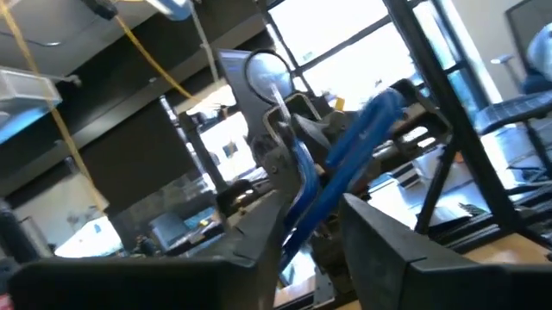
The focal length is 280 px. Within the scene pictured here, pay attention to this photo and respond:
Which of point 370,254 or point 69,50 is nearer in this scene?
point 370,254

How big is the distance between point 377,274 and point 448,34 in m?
3.421

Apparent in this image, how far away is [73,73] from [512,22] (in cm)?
439.8

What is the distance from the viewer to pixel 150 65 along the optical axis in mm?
3168

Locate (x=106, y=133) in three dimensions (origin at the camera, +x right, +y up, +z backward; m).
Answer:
(-2.070, 0.296, -3.335)

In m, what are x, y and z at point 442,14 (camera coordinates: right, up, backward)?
(1.620, 1.416, -2.721)

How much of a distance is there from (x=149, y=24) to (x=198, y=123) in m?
2.738

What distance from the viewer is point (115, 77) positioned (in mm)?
3204

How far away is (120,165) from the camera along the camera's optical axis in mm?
3368

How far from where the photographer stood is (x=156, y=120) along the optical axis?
3.279 meters

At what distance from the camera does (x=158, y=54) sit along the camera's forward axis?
3156 mm

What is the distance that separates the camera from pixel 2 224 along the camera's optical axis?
6.090 ft

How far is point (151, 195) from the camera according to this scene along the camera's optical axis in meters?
3.362

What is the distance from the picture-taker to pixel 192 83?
3195 millimetres

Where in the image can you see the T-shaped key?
(345, 163)

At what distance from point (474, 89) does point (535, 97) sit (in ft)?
4.116

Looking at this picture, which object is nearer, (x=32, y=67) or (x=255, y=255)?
(x=255, y=255)

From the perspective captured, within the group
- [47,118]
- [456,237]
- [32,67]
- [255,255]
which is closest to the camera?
[255,255]
